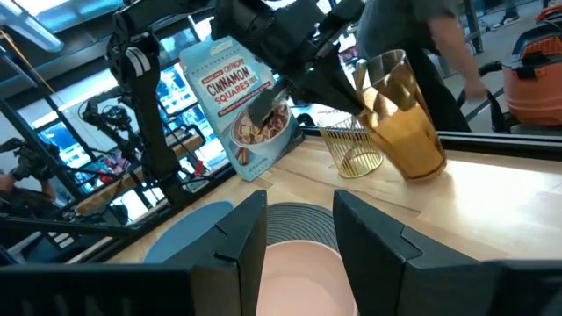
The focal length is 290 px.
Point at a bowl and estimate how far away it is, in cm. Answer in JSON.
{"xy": [305, 289], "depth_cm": 30.7}
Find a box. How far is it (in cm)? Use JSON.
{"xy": [226, 77], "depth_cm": 63.3}
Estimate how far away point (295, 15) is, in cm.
29.0
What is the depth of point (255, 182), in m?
0.660
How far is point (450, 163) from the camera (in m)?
0.392
